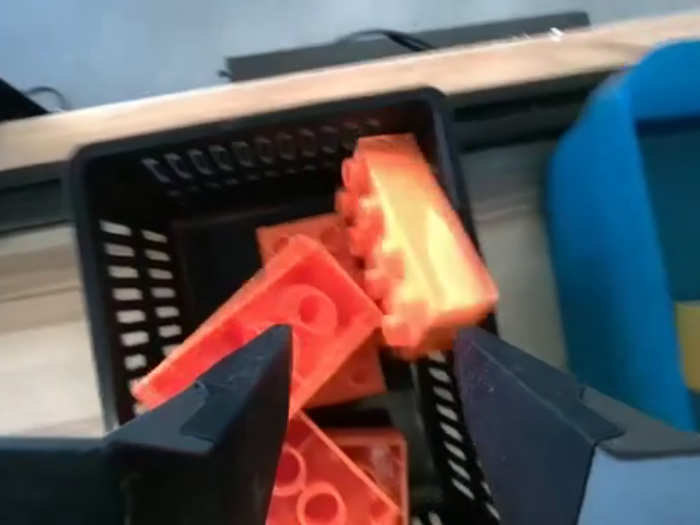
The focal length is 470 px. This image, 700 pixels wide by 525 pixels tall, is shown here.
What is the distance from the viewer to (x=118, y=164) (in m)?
0.138

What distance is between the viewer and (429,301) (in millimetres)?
124

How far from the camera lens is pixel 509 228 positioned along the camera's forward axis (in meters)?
0.195

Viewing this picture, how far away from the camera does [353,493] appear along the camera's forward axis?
137mm

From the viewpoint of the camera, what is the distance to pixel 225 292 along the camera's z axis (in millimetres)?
182

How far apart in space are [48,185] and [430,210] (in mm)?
137

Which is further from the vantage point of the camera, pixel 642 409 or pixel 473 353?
pixel 642 409

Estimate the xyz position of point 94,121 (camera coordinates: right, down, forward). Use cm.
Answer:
(-10.2, -5.6, 18.6)

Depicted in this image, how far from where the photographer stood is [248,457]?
0.070 metres

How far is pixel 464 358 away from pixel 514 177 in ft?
0.393

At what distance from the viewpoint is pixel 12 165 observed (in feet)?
0.587

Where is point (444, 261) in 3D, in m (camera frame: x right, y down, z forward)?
(0.025, 0.000, 0.128)

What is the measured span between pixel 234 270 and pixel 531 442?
134 millimetres

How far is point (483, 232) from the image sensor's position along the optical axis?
19.4 cm

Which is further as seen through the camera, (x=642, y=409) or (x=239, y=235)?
(x=239, y=235)

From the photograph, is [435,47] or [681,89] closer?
[681,89]

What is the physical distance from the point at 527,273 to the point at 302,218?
9.4 cm

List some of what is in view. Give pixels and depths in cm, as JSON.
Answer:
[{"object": "red-orange block", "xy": [416, 241], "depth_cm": 13.1}]
